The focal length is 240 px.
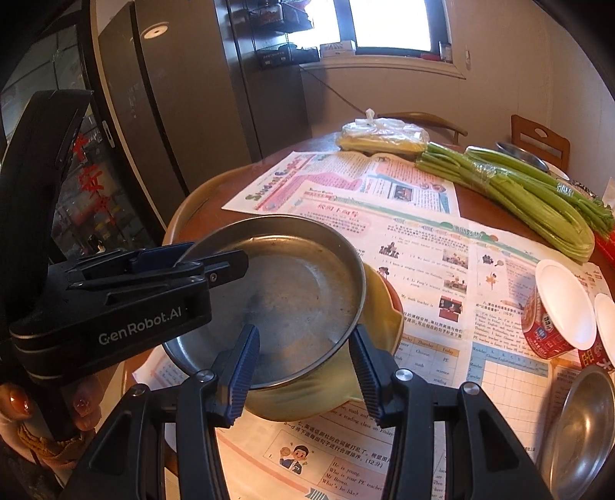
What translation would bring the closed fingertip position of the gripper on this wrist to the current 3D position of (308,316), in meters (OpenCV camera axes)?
(0.001, -0.008, 0.013)

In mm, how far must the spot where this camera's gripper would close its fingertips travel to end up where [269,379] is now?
33

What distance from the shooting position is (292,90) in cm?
96.3

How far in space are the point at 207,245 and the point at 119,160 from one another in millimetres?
1632

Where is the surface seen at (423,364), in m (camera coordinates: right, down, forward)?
(0.099, 0.080, 0.168)

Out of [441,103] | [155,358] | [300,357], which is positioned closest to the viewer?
[300,357]

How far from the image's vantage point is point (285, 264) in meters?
0.170

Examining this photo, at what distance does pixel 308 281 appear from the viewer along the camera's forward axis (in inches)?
6.23

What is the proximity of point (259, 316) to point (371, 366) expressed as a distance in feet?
0.280

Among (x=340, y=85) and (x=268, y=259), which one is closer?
(x=268, y=259)

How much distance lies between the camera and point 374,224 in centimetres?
29.8

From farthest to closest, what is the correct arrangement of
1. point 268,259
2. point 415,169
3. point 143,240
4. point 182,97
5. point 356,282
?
1. point 143,240
2. point 182,97
3. point 415,169
4. point 268,259
5. point 356,282

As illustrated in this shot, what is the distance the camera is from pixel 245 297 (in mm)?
156

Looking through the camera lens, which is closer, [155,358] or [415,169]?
[155,358]

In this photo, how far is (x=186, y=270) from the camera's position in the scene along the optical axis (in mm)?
100

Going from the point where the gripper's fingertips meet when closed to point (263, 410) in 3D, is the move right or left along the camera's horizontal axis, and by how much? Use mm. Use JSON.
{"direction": "left", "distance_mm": 27}

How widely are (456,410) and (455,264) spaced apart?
221mm

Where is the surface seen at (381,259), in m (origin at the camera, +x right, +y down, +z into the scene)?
(0.085, -0.010, 0.256)

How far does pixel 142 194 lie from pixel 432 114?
73.22 inches

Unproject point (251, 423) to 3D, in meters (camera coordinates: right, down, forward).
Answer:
(-0.043, 0.123, 0.155)

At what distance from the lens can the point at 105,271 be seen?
11.1cm

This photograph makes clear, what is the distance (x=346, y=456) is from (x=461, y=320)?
159 mm

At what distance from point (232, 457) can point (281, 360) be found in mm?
106

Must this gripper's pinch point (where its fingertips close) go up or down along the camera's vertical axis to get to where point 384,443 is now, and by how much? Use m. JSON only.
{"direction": "down", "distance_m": 0.091}

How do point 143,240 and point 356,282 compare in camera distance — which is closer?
point 356,282

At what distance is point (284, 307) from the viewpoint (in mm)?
149

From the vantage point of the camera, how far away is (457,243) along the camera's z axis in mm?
255
